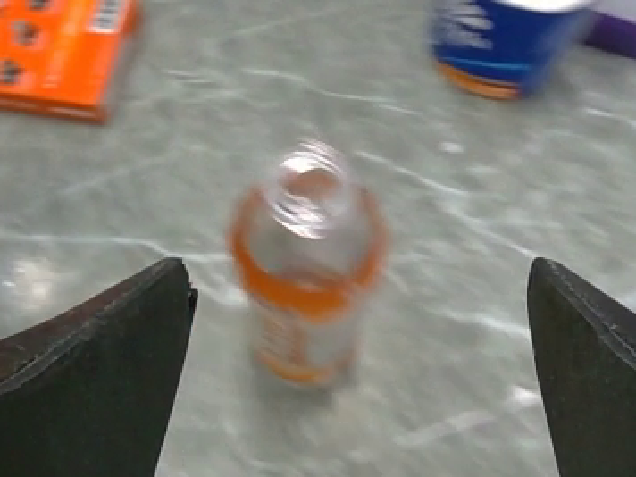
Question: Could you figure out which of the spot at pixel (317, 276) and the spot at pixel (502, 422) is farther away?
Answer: the spot at pixel (502, 422)

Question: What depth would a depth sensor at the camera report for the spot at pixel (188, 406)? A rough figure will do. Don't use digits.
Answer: forty-three centimetres

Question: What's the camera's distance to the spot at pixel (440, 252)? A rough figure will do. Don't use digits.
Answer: forty-seven centimetres

